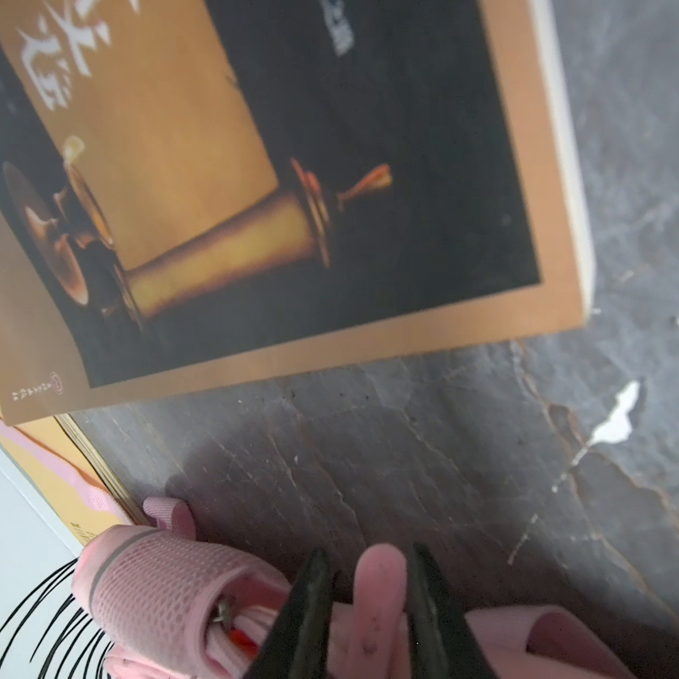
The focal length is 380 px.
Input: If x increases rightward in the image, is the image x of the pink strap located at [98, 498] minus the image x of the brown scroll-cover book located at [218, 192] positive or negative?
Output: negative
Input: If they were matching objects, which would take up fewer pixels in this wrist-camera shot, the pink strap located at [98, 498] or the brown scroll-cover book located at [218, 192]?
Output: the pink strap
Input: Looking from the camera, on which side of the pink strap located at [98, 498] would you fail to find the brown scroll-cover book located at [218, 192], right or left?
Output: left
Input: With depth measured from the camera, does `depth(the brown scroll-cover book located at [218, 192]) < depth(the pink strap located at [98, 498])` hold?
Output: yes
